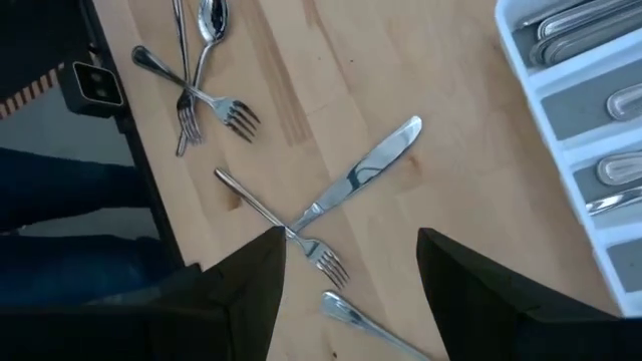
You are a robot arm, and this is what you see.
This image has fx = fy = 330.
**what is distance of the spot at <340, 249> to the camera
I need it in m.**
0.293 metres

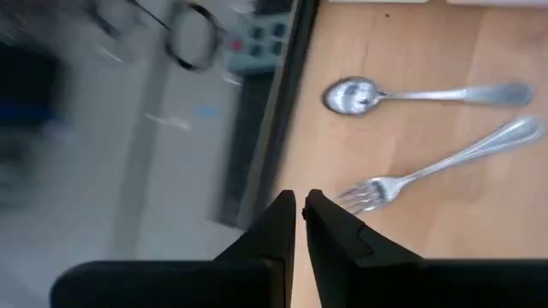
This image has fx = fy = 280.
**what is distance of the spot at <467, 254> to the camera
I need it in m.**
0.241 metres

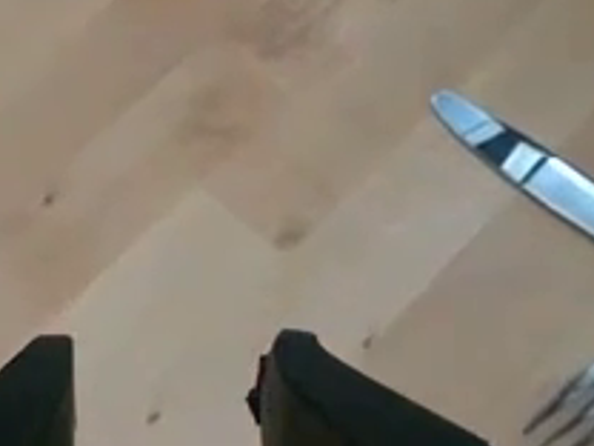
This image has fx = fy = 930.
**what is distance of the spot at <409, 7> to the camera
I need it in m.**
0.426 metres

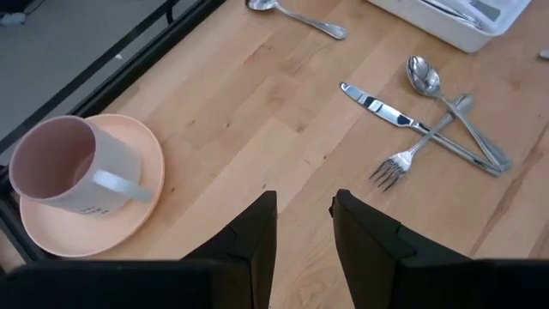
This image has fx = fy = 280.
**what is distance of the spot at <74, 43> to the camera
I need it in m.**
1.653 metres

